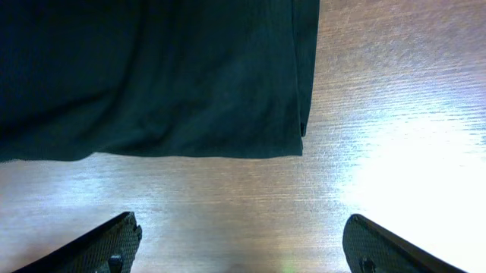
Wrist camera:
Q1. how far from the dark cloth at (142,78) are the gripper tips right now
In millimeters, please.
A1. 182 mm

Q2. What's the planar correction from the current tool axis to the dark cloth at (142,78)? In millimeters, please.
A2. left 92 mm and up 25 mm

